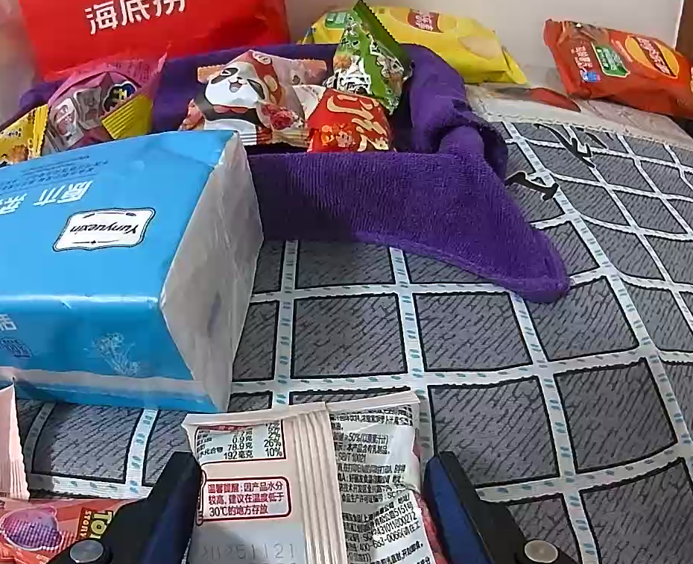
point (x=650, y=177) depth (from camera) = 23.5 centimetres
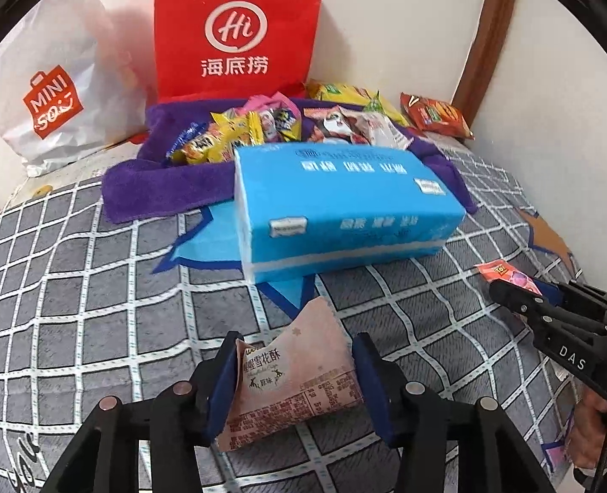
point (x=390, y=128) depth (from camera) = 28.8 centimetres
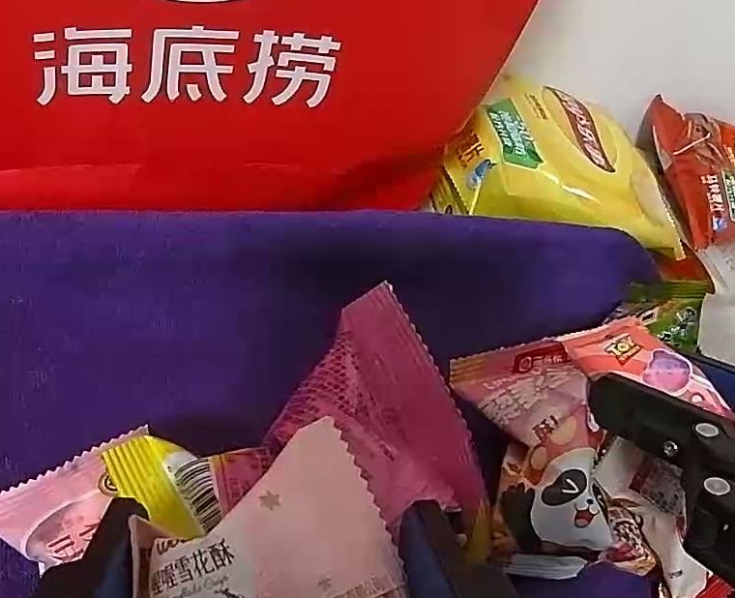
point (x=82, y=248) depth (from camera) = 17.9 centimetres
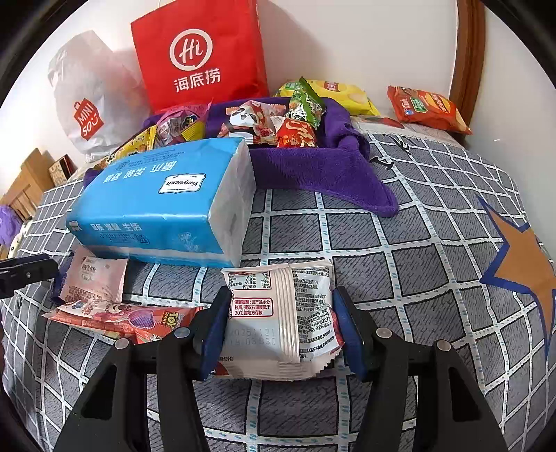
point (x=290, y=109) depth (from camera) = 24.0 centimetres
